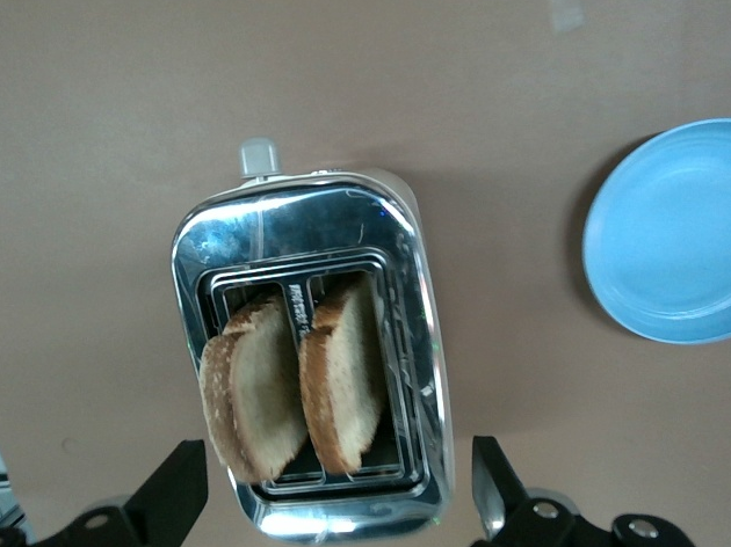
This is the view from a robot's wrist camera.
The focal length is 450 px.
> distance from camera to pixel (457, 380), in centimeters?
~46.7 cm
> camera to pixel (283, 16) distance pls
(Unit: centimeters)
~39.5 cm
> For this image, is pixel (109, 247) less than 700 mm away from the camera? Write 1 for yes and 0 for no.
1
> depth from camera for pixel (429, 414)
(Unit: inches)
~11.0 in
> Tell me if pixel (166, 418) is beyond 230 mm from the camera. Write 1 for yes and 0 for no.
1
